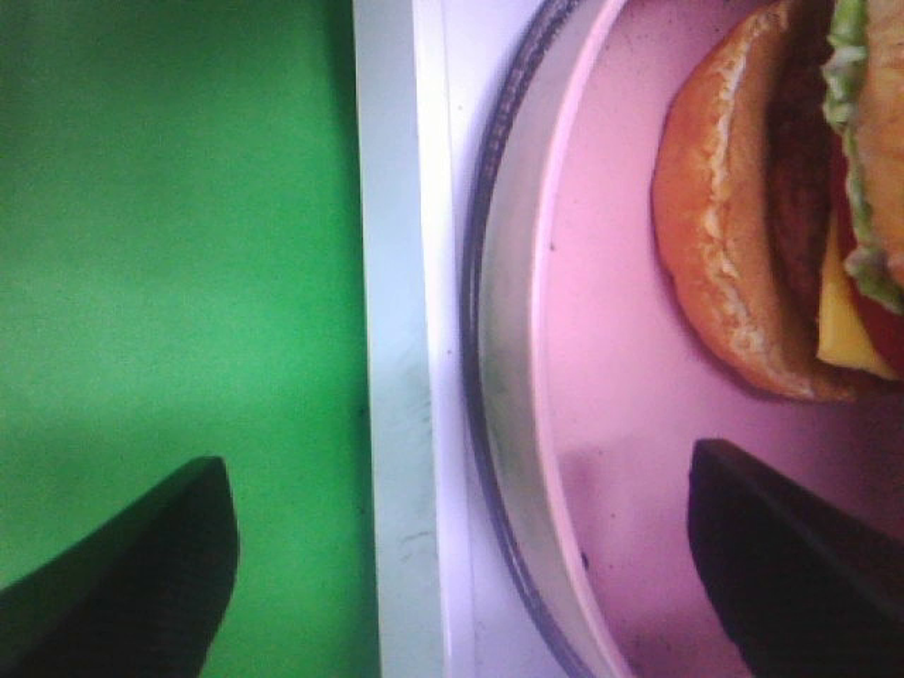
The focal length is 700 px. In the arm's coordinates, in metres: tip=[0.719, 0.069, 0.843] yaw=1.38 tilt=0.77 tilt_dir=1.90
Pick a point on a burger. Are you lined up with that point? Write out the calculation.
Burger: at (762, 212)
Going straight down, the gripper lands at: (269, 471)
Error right in the picture ~ 0.087 m
Error up in the picture ~ 0.063 m
Picture right, in the arm's axes = (cos(yaw), sin(yaw)) = (cos(1.38), sin(1.38)) = (0.190, 0.982)
Picture up, in the arm's axes = (-sin(yaw), cos(yaw)) = (-0.982, 0.190)
Move = error right * picture right + error up * picture up = 0.087 * (0.190, 0.982) + 0.063 * (-0.982, 0.190) = (-0.045, 0.097) m
New position = tip + move = (0.719, 0.069) + (-0.045, 0.097) = (0.674, 0.166) m
Length of the move = sqrt((-0.045)**2 + 0.097**2) = 0.107 m
Lined up (within 0.02 m)? 0.107 >= 0.02, so no
